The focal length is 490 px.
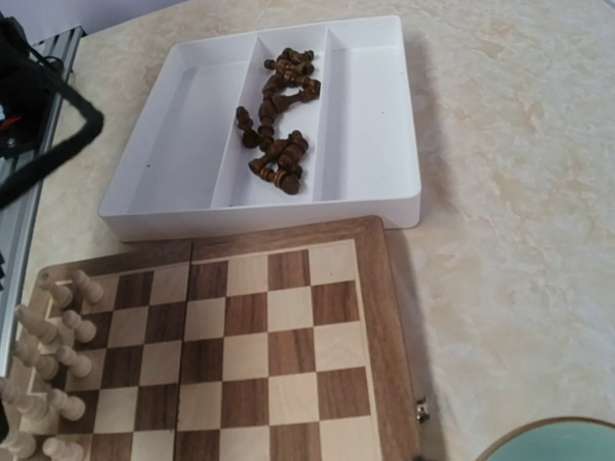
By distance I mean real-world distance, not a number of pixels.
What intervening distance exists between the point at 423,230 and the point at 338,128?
141mm

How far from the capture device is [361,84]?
1.610 ft

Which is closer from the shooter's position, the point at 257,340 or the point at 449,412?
the point at 449,412

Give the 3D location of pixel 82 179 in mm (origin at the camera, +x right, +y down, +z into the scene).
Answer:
(-232, -54, 489)

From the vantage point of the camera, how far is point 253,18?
632 millimetres

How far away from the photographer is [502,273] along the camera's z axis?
1.098ft

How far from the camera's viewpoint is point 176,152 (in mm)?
478

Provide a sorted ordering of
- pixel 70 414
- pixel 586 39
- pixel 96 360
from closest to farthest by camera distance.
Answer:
pixel 70 414
pixel 96 360
pixel 586 39

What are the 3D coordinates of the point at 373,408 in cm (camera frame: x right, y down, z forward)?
(4.0, 10.2, 27.0)

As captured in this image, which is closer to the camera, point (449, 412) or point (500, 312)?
point (449, 412)

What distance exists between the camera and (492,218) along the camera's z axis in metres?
0.364

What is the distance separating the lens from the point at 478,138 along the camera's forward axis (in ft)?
1.373

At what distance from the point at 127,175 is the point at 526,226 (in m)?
0.349

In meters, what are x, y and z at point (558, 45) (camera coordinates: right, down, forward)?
(0.281, -0.204, 0.484)

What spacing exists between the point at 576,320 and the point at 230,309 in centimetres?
23.5

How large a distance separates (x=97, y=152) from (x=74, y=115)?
4.02 inches

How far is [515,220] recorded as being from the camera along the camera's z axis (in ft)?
1.177

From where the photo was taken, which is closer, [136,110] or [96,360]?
[96,360]

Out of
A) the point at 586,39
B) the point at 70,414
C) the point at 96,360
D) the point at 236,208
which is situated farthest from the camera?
the point at 586,39

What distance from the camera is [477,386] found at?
0.950 feet

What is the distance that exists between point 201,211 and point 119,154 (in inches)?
7.30

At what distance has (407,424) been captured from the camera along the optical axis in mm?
261

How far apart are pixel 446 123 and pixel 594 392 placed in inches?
10.43
